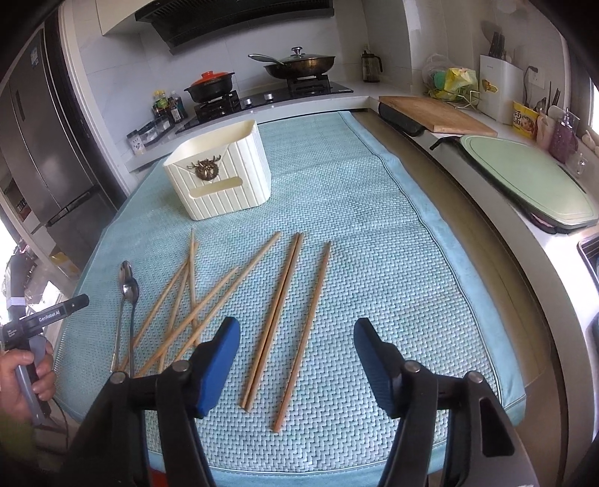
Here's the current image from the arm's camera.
[request] Need the farther of pixel <209, 285> and pixel <272, 404> from the camera.
[reply] That would be pixel <209, 285>.
[request] Depth of pixel <319, 434> from the viewer?
[reply] It's roughly 161 millimetres from the lens.
[request] Find the real distance, not the image one, between pixel <161, 319> and pixel <272, 404>.
[reply] Looks like 195 millimetres.
[request] which is deeper pixel <215, 442> or pixel <461, 282>
[reply] Pixel <461, 282>.
[request] Is pixel <161, 319> out past 600 millimetres from the camera? (yes/no)
[reply] no
